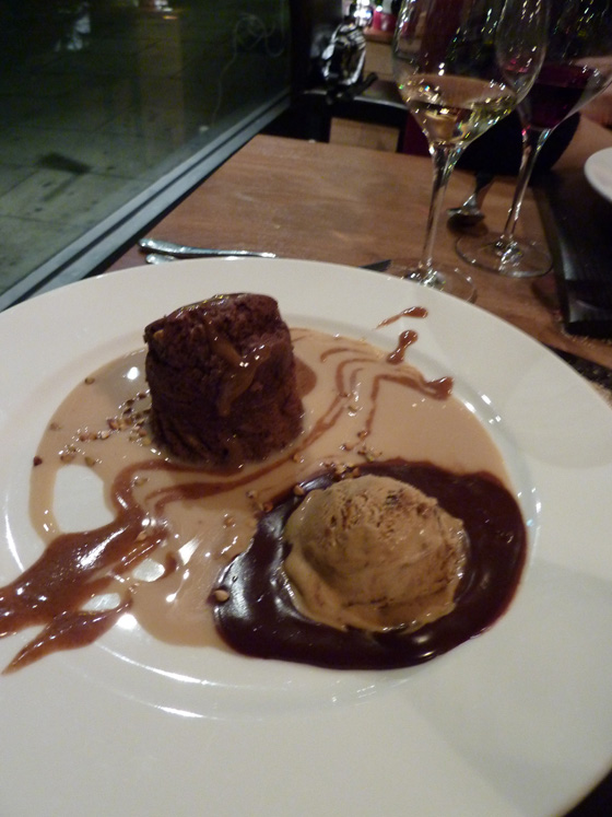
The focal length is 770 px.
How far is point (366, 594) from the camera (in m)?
0.297
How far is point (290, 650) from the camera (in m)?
0.284
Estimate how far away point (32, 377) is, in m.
0.372
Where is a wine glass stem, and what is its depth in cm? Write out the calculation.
Location: (436, 201)
Opposite edges: (424, 281), (447, 144)
Size in pixels = √((447 − 424)² + (281 − 144)²) = 139 px
Physical size ≈ 7.5 cm
Distance from the camera = focal length × physical size / size in pixels = 770 × 7.5 / 139 = 41.5 cm
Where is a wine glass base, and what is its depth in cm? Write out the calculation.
Location: (505, 256)
Opposite edges: (455, 245), (552, 264)
Size in pixels = √((552 − 455)² + (264 − 245)²) = 99 px
Physical size ≈ 6.2 cm
Distance from the camera = focal length × physical size / size in pixels = 770 × 6.2 / 99 = 48.2 cm
